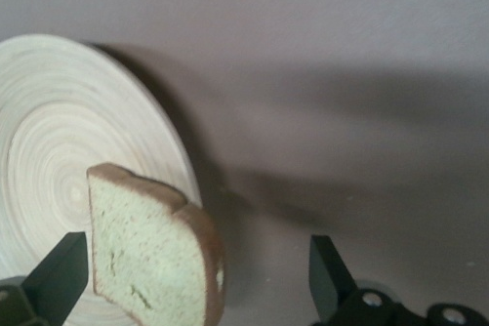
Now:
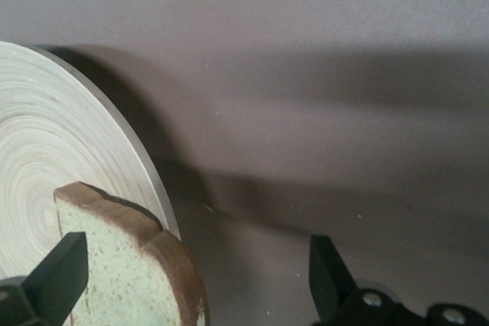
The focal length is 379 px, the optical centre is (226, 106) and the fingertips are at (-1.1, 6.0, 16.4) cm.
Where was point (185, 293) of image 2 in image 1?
[209, 251]
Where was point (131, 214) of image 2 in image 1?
[160, 188]
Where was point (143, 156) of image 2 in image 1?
[177, 140]
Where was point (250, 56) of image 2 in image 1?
[267, 63]
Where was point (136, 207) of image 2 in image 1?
[163, 184]
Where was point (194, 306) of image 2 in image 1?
[215, 263]
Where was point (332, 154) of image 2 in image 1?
[332, 151]
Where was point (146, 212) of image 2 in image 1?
[173, 188]
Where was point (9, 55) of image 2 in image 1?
[58, 48]
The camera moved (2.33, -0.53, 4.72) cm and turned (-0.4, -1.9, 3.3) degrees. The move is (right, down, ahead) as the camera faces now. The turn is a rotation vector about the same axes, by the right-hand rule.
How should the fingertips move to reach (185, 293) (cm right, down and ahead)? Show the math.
Match in image 1: (209, 251)
Lens distortion: small
With the camera's turn undone = (209, 251) rotated by (0.4, 1.9, -3.3) degrees = (230, 248)
Shift in x = 230 − 185 = 45 px
Pixels from centre = 230 − 226 = 4 px
Depth = (focal length × move right − pixels from centre × move ahead) ÷ shift = (379 × 2.33 − 4 × 4.72) ÷ 45 = (883.07 − 18.88) ÷ 45 = 864.19 ÷ 45 = 19.2 cm
Right of the camera = (x − centre x) × depth ÷ focal length = (185 − 226) × 19.2 ÷ 379 = -2.1 cm
Down from the camera = (y − centre y) × depth ÷ focal length = (293 − 106) × 19.2 ÷ 379 = 9.5 cm
Offset = (right, down, depth) − fingertips = (-2.1, 9.5, 19.2) − (-1.1, 6.0, 16.4) = (-1.0, 3.5, 2.8) cm
If I closed now, would that point be between the fingertips? no
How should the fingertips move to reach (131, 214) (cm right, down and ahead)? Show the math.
Match in image 1: (160, 188)
Lens distortion: small
With the camera's turn undone = (160, 188) rotated by (0.4, 1.9, -3.3) degrees = (178, 188)
Shift in x = 178 − 131 = 47 px
Pixels from centre = 178 − 226 = -48 px
Depth = (focal length × move right − pixels from centre × move ahead) ÷ shift = (379 × 2.33 − (-48) × 4.72) ÷ 47 = (883.07 − (-226.56)) ÷ 47 = 1109.63 ÷ 47 = 23.6 cm
Right of the camera = (x − centre x) × depth ÷ focal length = (131 − 226) × 23.6 ÷ 379 = -5.9 cm
Down from the camera = (y − centre y) × depth ÷ focal length = (214 − 106) × 23.6 ÷ 379 = 6.7 cm
Offset = (right, down, depth) − fingertips = (-5.9, 6.7, 23.6) − (-1.1, 6.0, 16.4) = (-4.8, 0.7, 7.2) cm
If I closed now, would that point be between the fingertips? no
